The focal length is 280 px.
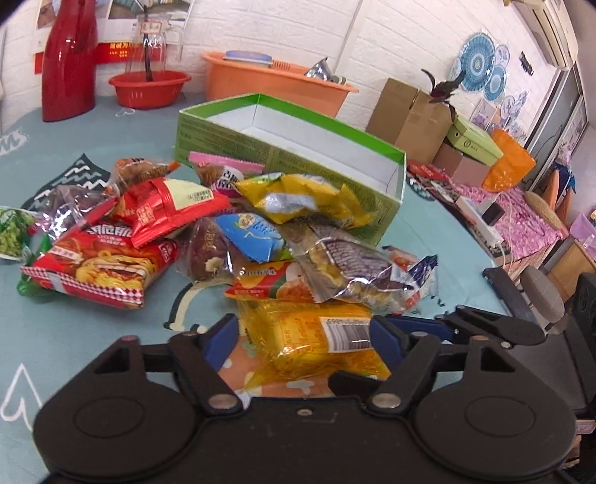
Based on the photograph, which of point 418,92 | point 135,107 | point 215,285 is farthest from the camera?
point 418,92

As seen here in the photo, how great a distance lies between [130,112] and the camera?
403mm

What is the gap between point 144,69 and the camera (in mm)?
418

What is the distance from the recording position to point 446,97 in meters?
0.685

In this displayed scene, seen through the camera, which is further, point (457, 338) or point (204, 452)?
point (457, 338)

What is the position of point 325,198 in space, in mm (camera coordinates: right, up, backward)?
(15, 43, -206)

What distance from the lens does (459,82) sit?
0.677 meters

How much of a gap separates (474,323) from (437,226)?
259mm

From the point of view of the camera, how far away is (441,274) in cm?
31.2

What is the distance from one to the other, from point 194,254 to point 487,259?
1.410 ft

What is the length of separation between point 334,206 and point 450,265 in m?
0.218

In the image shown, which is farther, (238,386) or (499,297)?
(499,297)

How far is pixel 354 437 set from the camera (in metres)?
0.049

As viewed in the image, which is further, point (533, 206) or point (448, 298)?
point (533, 206)

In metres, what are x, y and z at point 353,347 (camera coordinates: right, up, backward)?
(0.029, -0.056, -0.158)

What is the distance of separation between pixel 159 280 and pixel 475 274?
38.4cm

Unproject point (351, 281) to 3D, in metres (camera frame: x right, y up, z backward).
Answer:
(0.029, -0.017, -0.175)

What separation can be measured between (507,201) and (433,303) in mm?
1281

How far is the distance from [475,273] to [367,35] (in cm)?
73.5

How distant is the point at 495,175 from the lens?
1.031 m

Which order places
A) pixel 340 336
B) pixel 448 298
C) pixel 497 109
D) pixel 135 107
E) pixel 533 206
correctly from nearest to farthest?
1. pixel 340 336
2. pixel 448 298
3. pixel 135 107
4. pixel 497 109
5. pixel 533 206

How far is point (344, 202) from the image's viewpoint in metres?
0.213

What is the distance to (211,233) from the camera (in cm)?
18.9
